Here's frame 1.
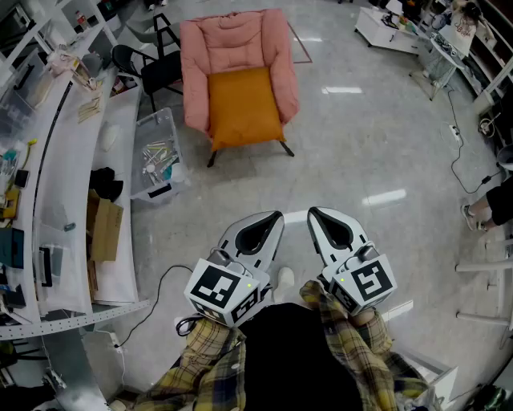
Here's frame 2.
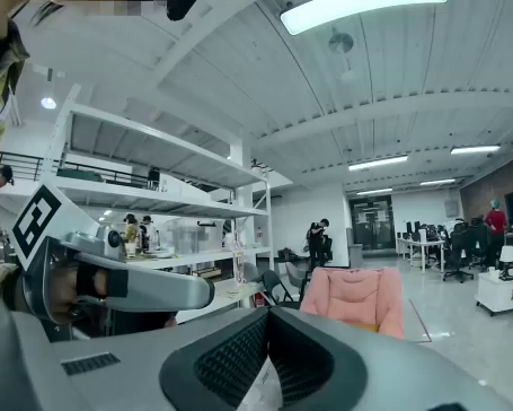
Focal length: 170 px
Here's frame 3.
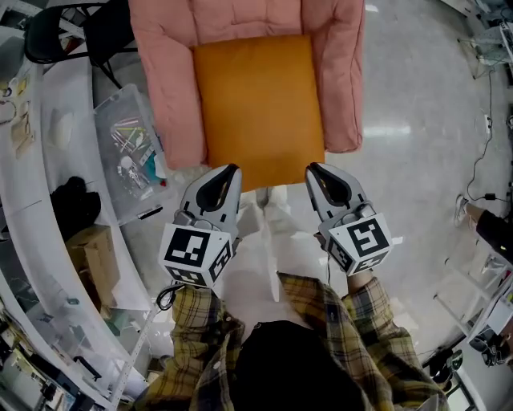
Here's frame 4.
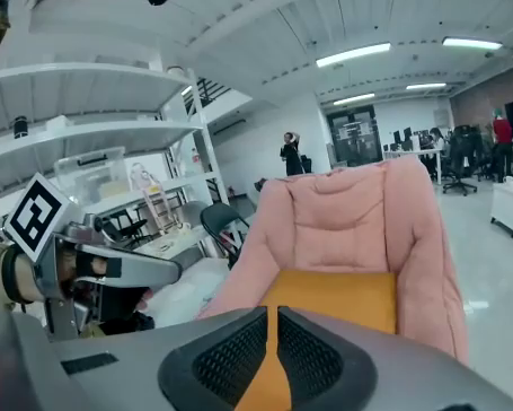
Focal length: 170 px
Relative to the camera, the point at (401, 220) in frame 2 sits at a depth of 4.71 m.
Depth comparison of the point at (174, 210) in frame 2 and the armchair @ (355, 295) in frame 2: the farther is the point at (174, 210) in frame 2.
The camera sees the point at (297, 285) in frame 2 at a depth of 1.85 m.
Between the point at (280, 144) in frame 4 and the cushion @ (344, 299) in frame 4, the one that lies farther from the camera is the point at (280, 144) in frame 4.
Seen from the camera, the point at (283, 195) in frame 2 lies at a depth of 5.86 m.
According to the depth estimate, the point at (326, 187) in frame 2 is 5.22 m from the camera.
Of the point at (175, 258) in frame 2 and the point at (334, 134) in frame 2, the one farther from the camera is the point at (334, 134) in frame 2.
